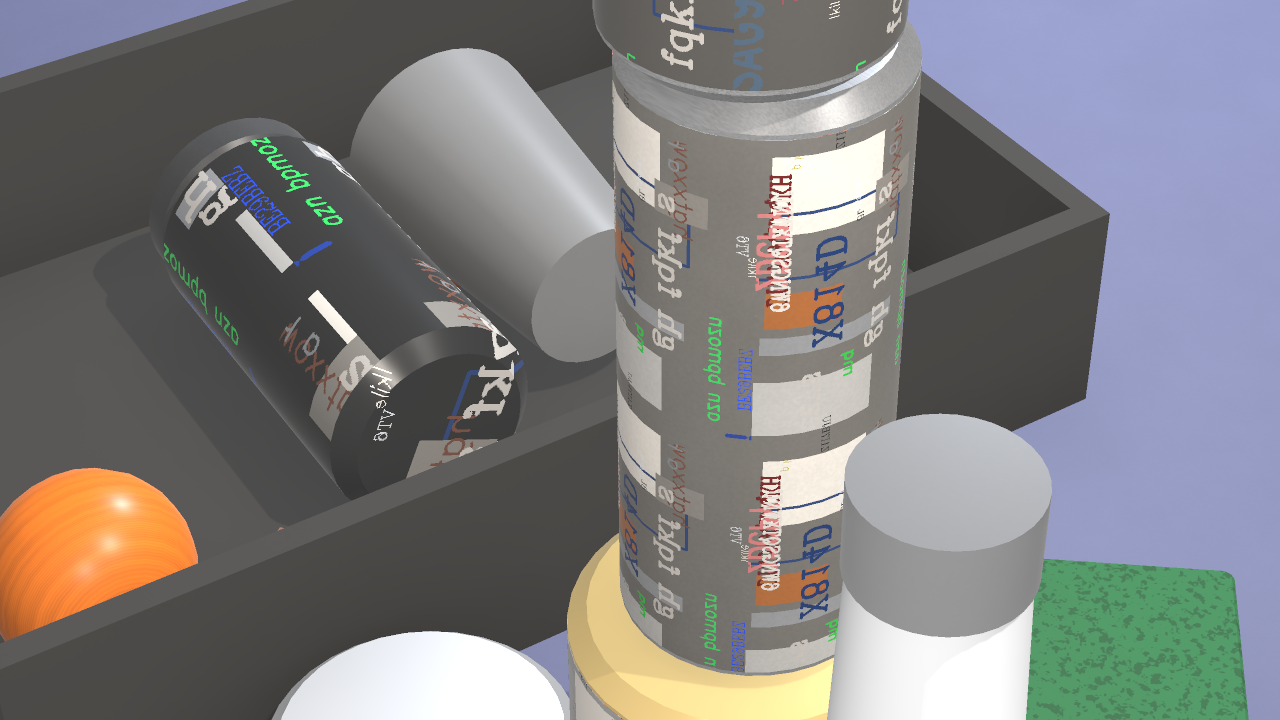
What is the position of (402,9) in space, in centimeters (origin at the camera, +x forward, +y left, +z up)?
(94.6, 8.5, 12.6)

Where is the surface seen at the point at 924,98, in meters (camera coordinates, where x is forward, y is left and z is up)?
(0.869, -0.094, 0.086)

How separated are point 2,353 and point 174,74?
0.11 metres

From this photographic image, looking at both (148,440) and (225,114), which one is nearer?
(148,440)

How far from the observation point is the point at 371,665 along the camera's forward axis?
723 millimetres

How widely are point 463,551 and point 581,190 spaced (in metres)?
0.15

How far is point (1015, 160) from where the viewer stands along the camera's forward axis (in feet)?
2.75

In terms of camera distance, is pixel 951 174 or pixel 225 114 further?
pixel 225 114

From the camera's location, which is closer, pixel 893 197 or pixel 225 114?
pixel 893 197

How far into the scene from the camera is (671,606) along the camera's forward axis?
50.5 cm

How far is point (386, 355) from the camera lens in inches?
30.49

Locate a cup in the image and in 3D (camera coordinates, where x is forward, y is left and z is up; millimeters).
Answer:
(496, 197), at (843, 46, 52)

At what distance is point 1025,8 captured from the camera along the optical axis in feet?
3.45

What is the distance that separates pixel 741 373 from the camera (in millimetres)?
462

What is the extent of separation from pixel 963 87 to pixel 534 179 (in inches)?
9.19

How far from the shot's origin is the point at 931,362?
2.652ft

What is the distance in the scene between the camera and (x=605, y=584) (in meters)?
0.54

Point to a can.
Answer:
(753, 350)

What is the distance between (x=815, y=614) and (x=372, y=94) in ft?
1.63
